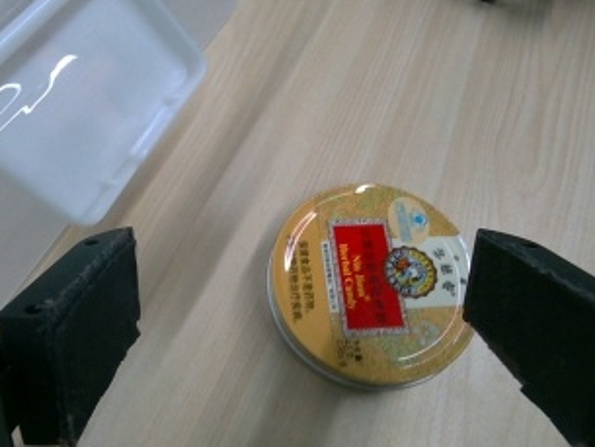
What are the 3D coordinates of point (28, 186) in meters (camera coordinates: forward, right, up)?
(0.097, -0.065, 0.009)

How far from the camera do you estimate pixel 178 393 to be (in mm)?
140

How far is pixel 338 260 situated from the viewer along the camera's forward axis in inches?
5.65

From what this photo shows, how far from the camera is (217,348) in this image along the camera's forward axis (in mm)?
148

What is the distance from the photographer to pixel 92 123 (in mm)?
114

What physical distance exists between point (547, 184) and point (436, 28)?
108 millimetres

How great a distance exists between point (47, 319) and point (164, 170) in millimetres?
128

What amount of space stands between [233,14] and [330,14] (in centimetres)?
5.5

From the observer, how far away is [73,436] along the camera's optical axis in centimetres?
6.5

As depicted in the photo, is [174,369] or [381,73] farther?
[381,73]

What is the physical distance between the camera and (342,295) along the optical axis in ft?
0.452

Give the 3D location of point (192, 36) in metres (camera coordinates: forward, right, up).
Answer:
(0.222, -0.056, 0.100)

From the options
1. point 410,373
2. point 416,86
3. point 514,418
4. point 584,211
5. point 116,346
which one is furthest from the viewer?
point 416,86

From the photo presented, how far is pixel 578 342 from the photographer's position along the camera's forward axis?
7.1cm

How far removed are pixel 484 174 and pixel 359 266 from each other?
0.091 metres

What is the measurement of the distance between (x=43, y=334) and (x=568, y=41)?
0.292 metres

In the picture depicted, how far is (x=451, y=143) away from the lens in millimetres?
205

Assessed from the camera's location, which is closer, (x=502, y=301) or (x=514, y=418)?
(x=502, y=301)

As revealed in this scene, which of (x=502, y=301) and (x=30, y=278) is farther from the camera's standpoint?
(x=30, y=278)

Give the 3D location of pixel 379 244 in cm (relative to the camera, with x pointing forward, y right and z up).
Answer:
(14.8, 2.8, -0.7)

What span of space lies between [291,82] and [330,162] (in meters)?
0.051

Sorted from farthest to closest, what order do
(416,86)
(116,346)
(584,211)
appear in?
(416,86) → (584,211) → (116,346)

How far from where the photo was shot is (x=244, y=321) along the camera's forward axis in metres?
0.154
